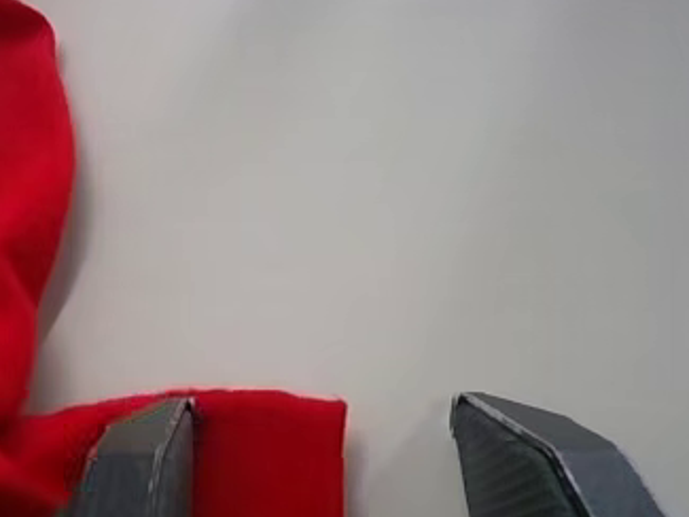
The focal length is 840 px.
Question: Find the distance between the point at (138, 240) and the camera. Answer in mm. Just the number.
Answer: 141

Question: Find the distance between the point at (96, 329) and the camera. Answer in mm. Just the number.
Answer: 130

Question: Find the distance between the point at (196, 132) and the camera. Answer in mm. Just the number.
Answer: 154

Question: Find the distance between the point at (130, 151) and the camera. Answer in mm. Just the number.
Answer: 155

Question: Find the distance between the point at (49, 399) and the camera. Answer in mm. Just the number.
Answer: 118

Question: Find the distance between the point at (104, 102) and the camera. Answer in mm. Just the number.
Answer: 165

